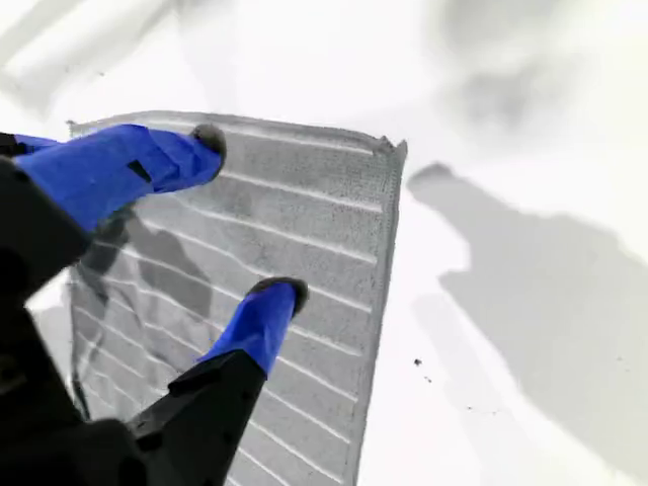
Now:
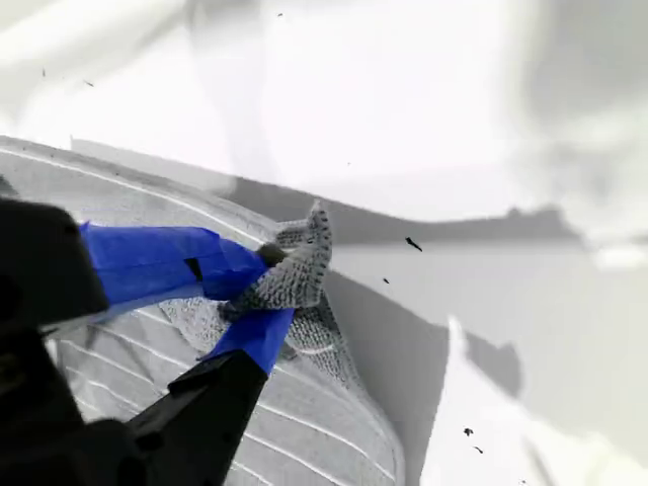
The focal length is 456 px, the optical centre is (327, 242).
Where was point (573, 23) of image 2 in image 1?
out of view
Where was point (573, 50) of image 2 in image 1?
out of view
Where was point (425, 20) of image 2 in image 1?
out of view
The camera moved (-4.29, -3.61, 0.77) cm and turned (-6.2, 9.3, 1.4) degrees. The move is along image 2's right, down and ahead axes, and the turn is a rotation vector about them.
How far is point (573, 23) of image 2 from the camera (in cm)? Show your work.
Match in image 1: out of view, so can't triangulate
Depth by eye: about 12.4 cm
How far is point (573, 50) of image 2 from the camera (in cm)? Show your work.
Match in image 1: out of view, so can't triangulate
Depth by eye: about 12.7 cm
